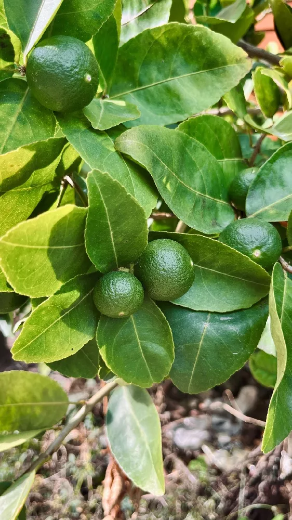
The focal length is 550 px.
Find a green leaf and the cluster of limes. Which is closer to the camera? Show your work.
Green leaf: pixel (178, 76), depth ~ 33.7 cm
Cluster of limes: pixel (150, 276), depth ~ 29.1 cm
Comparison: 29.1 < 33.7
Closer to the camera: cluster of limes
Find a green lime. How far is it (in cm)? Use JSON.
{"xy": [62, 74], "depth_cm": 27.7}
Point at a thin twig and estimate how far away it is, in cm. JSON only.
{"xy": [74, 424], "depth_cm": 38.3}
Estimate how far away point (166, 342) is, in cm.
30.1
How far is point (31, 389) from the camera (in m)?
0.344
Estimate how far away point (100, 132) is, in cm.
30.3
